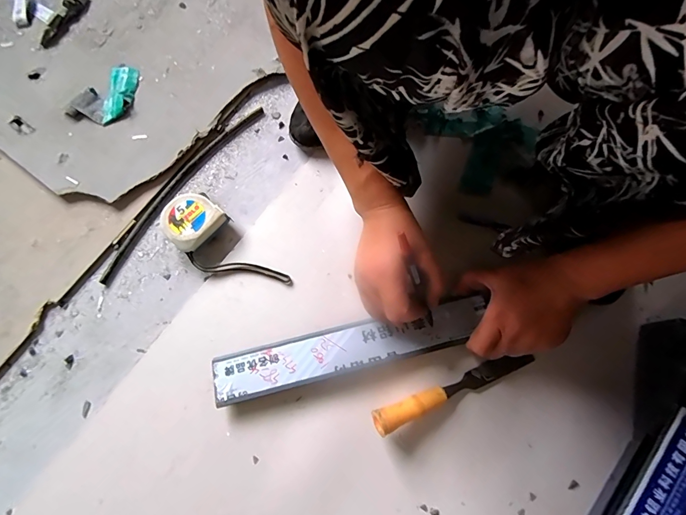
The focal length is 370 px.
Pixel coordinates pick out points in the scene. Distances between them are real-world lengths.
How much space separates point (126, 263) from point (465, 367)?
42.9 cm

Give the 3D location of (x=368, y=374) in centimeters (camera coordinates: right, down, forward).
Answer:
(2.9, 13.2, 42.6)

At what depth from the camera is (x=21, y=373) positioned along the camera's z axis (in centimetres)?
43.0

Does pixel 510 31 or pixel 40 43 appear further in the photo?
pixel 40 43

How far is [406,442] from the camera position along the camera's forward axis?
0.400 m

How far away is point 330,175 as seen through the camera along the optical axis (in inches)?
19.77

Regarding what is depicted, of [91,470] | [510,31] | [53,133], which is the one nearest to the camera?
[510,31]

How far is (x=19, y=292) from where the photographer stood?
45.6 cm

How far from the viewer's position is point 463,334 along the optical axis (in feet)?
1.356

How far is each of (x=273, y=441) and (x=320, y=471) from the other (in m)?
0.058

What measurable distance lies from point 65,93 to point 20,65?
0.332 ft

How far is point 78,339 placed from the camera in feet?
1.448

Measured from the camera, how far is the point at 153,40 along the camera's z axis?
570 mm

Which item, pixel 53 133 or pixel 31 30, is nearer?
pixel 53 133

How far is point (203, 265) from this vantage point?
46.2 centimetres

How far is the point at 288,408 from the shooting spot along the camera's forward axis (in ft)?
1.357

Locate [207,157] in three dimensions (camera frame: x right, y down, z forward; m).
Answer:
(-0.188, -0.140, 0.516)

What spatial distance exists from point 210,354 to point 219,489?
0.447ft

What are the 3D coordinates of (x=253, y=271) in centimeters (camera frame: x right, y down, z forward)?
(-11.0, 1.7, 45.8)

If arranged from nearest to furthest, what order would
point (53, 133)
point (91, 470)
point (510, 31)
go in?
point (510, 31) → point (91, 470) → point (53, 133)

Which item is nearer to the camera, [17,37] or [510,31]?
[510,31]

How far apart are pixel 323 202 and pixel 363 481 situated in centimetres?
32.4

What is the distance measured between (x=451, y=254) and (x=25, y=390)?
518 mm
